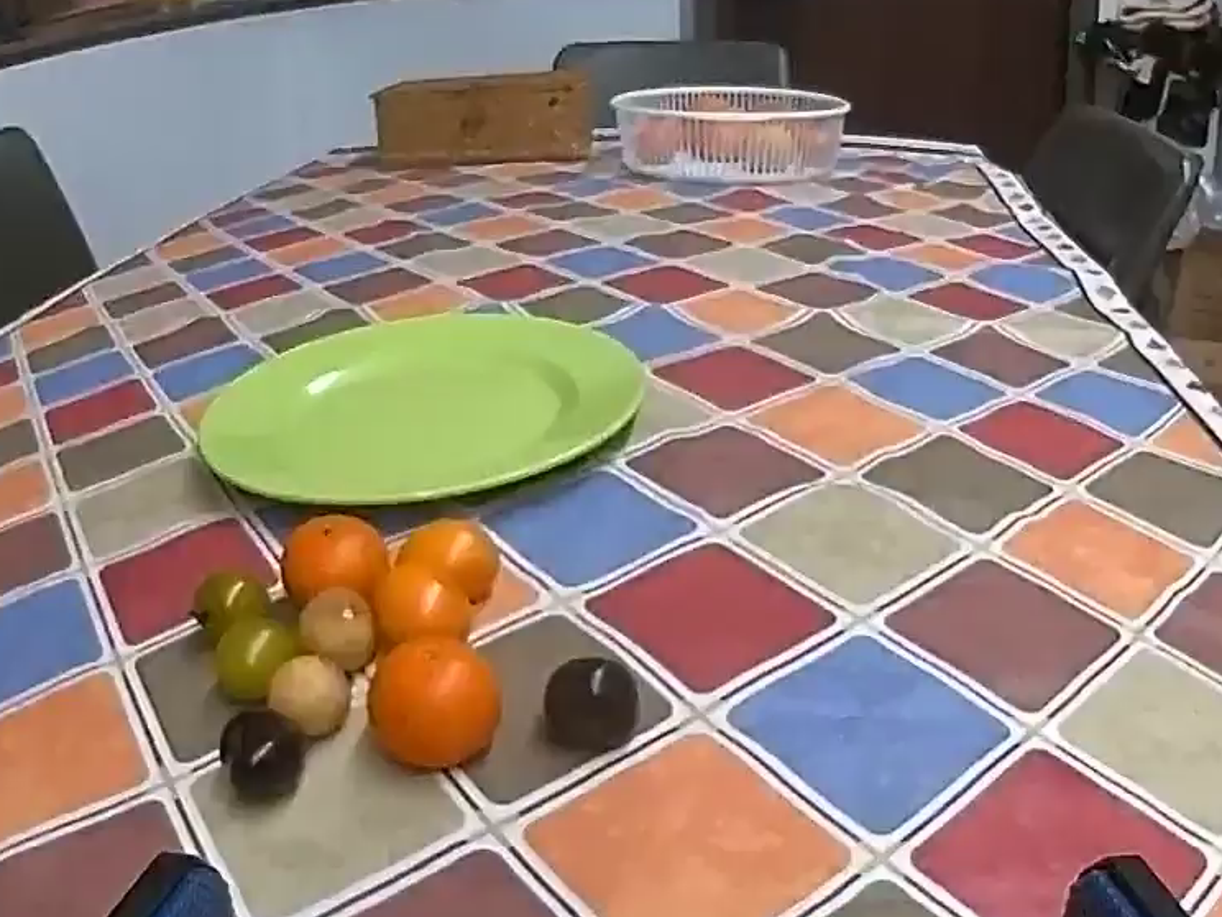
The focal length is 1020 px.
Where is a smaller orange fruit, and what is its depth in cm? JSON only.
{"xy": [429, 691], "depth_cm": 28.3}
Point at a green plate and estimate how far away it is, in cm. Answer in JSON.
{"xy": [429, 410], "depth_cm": 50.4}
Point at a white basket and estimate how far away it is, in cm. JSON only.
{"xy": [702, 135], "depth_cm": 97.2}
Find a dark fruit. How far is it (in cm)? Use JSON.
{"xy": [593, 705], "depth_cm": 29.6}
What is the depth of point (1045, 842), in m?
0.264
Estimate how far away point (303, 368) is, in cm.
53.0
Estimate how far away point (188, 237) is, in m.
0.915
